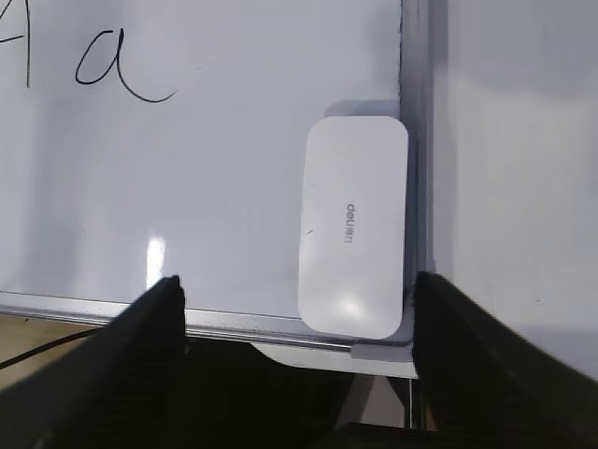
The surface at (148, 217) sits 0.35 meters from the camera.
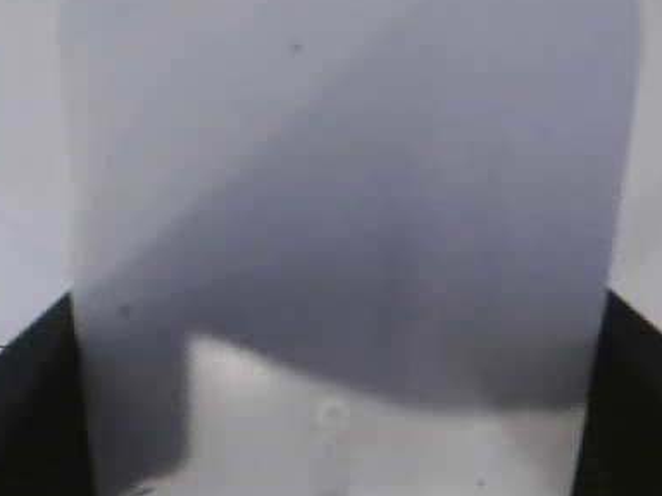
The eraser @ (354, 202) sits 0.10 meters from the camera.
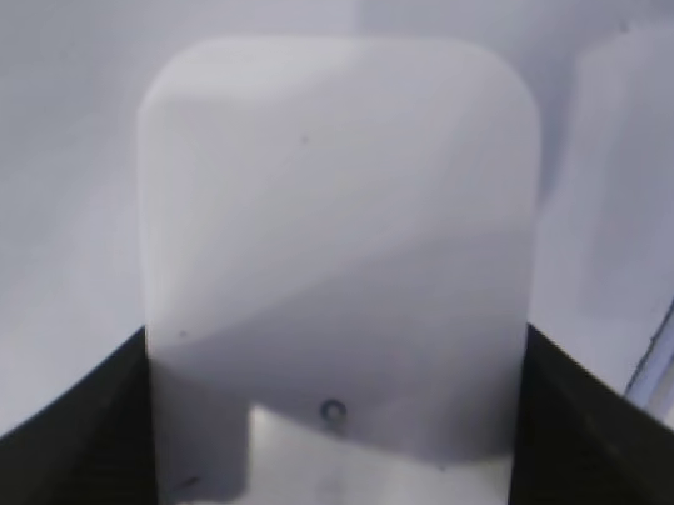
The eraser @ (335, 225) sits 0.10 meters from the camera.
